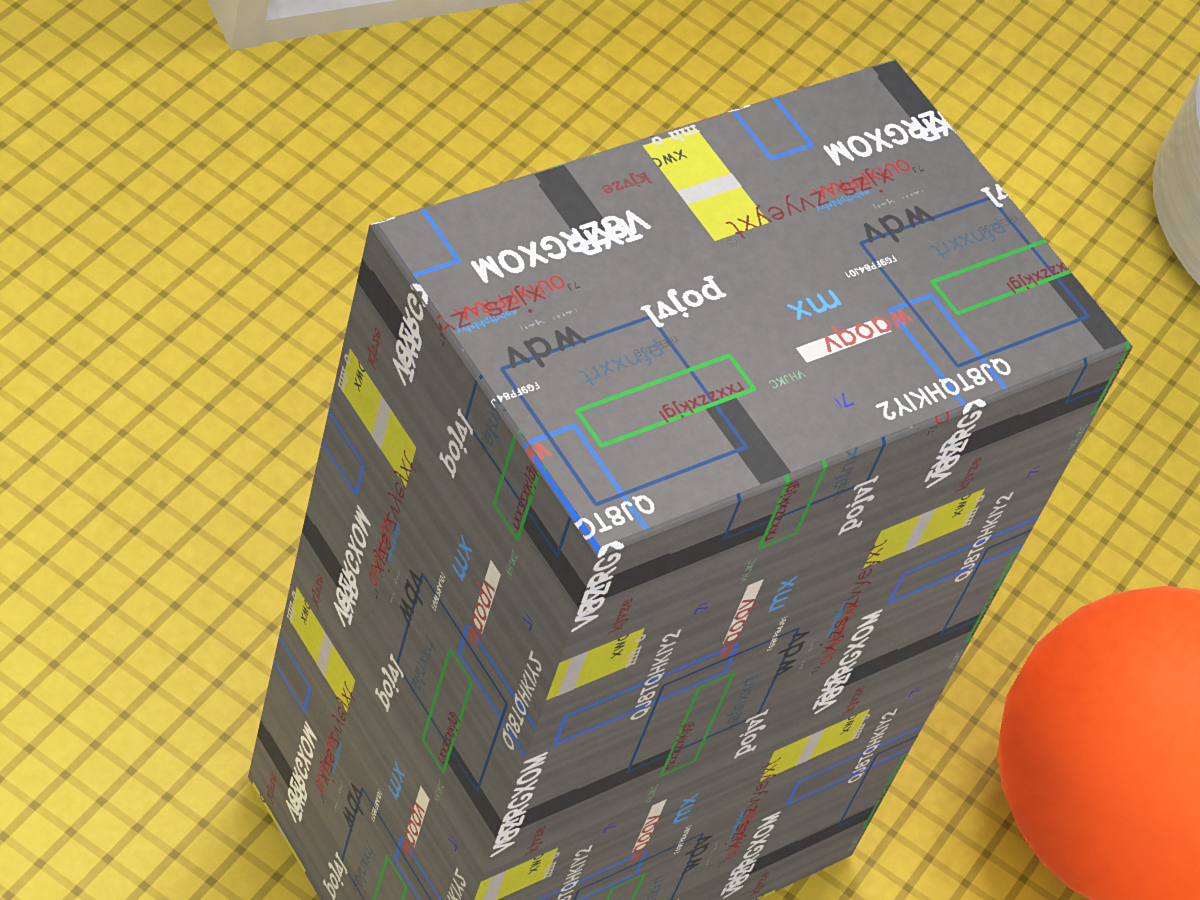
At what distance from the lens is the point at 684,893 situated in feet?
1.66

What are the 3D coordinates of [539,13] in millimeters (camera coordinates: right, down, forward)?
(-14, -99, 663)

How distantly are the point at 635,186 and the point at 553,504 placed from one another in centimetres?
5.9

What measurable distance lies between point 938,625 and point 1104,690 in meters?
0.06

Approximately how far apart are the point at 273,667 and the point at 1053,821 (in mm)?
142

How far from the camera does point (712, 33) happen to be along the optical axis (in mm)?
671

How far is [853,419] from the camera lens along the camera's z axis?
1.328ft

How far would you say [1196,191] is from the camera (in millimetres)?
641

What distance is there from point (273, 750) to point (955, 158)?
0.16m

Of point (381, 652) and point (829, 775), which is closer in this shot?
point (381, 652)

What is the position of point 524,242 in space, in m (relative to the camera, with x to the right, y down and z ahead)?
(-0.011, -0.029, 0.412)

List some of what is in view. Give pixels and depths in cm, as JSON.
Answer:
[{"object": "box", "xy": [667, 506], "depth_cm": 38.8}]

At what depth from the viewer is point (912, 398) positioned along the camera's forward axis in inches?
16.12

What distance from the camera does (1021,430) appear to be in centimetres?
42.7

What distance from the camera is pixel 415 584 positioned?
43.5cm

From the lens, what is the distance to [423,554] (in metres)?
0.43

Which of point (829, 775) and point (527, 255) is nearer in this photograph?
point (527, 255)

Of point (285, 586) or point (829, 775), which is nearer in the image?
point (829, 775)
